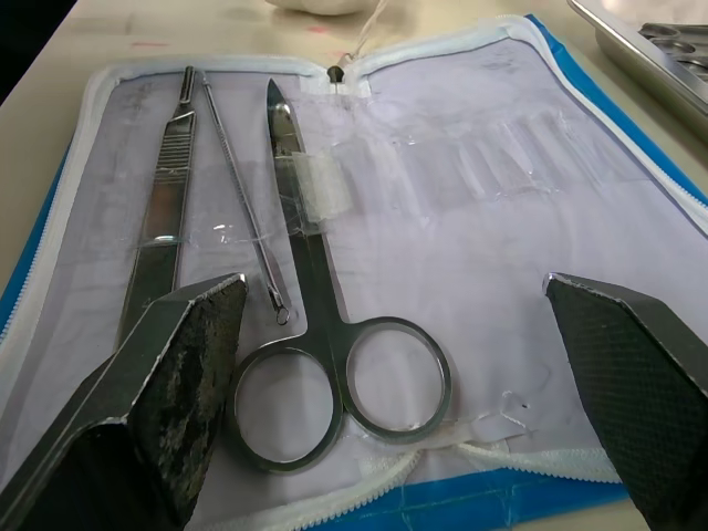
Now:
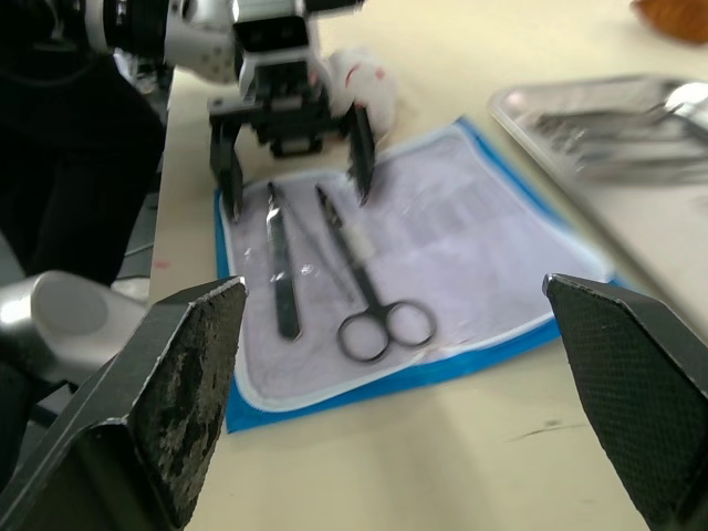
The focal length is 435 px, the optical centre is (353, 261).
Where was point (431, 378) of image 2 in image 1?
out of view
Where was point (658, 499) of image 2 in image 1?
on the gripper
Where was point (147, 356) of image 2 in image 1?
on the gripper
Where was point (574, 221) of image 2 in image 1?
out of view
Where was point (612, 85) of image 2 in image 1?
out of view
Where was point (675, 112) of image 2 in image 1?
out of view
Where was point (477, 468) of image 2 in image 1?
out of view
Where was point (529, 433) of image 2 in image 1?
out of view
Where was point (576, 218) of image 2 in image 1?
out of view
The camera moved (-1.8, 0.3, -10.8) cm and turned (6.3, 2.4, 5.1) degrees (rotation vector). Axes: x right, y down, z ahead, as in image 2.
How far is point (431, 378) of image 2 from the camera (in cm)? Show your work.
Match in image 1: out of view, so can't triangulate
Estimated depth ≈ 17.4 cm
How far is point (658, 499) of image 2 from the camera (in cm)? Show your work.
Match in image 1: it moves with the camera, so can't triangulate
Estimated depth ≈ 6.3 cm
